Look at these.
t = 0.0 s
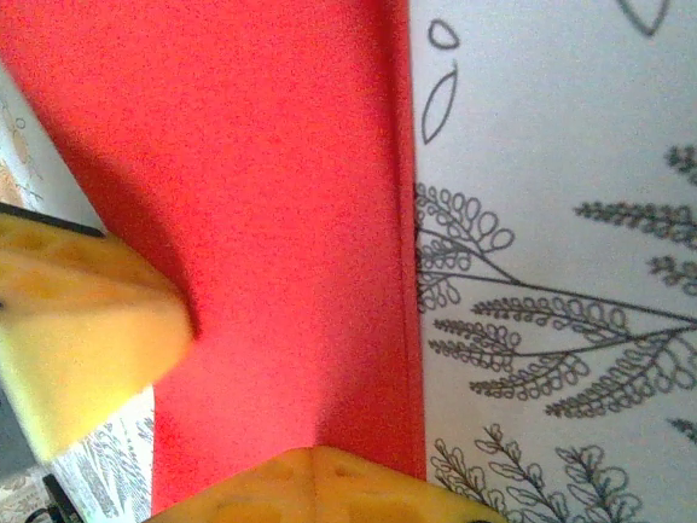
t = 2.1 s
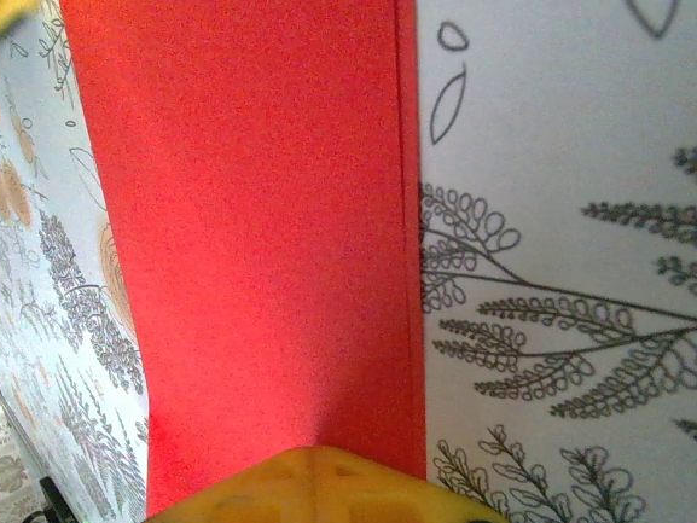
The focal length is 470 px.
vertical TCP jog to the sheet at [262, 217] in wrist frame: up by 4.9 centimetres
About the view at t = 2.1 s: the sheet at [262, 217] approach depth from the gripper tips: 0.7 centimetres
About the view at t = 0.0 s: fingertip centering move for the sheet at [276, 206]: left by 0.7 centimetres / up by 5.2 centimetres
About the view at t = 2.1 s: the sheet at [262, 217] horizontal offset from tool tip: left by 1.0 centimetres
